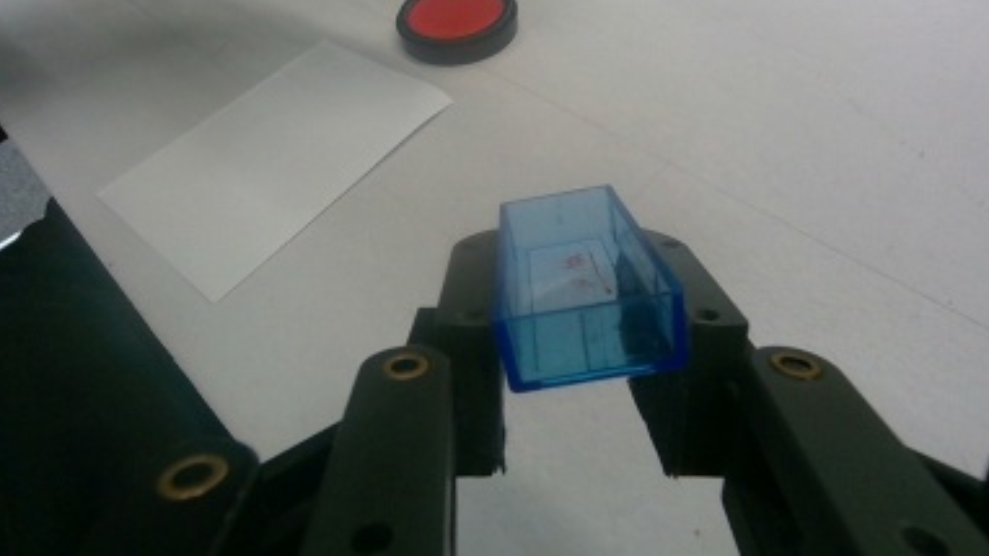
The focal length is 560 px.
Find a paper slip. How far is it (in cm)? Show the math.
Location: (278, 161)
Edges: (156, 248), (373, 64)
Apparent size = sqrt((373 - 156)**2 + (248 - 64)**2) = 285 px
Physical size ~ 14.5 cm
Depth = focal length * physical size / apparent size = 560 * 14.5 / 285 = 28.5 cm
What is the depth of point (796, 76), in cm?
28.0
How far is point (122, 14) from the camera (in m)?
0.371
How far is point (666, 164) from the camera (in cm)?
25.2
